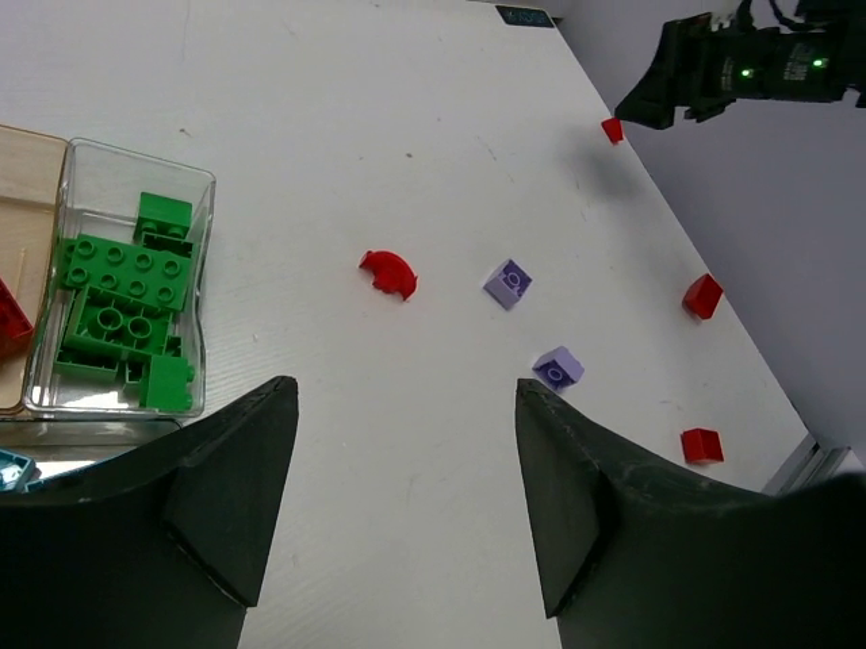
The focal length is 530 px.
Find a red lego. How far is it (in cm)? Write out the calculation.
Location: (701, 445)
Endpoints: (683, 449), (720, 443)
Apparent span = √((720 - 683)² + (449 - 443)²) = 37 px
Real span ≈ 3.8 cm
Distance = focal length × real span / apparent span = 530 × 3.8 / 37 = 54.4 cm
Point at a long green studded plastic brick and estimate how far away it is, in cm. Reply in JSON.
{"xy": [149, 276], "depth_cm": 31.4}
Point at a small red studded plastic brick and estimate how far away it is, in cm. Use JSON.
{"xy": [617, 135], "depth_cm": 72.0}
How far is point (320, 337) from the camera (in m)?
0.40
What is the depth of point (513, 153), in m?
0.60
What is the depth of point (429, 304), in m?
0.47
